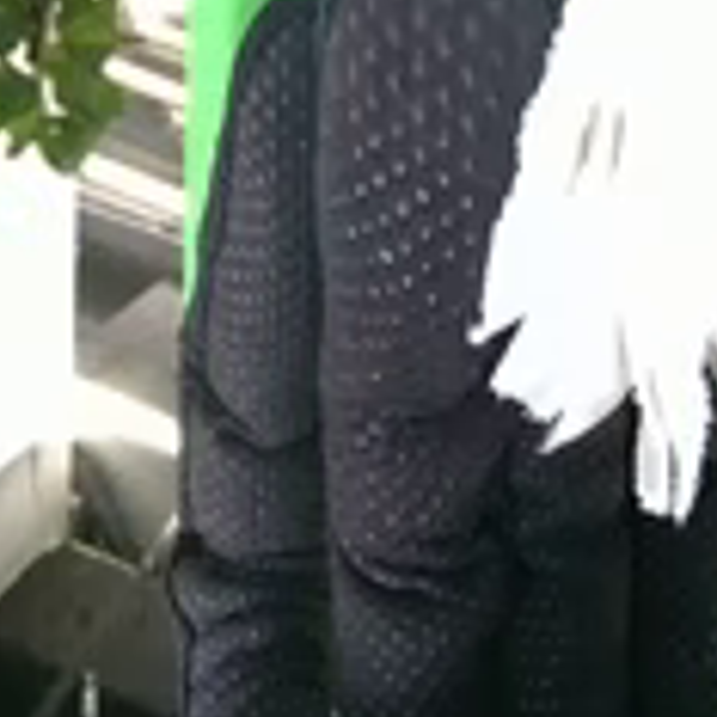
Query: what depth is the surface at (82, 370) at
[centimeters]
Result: 391.5cm
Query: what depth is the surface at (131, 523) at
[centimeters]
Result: 369.0cm
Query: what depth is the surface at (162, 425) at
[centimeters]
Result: 376.4cm
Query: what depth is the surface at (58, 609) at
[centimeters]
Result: 332.7cm
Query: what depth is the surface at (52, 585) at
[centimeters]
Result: 345.2cm
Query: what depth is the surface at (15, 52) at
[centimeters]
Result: 276.9cm
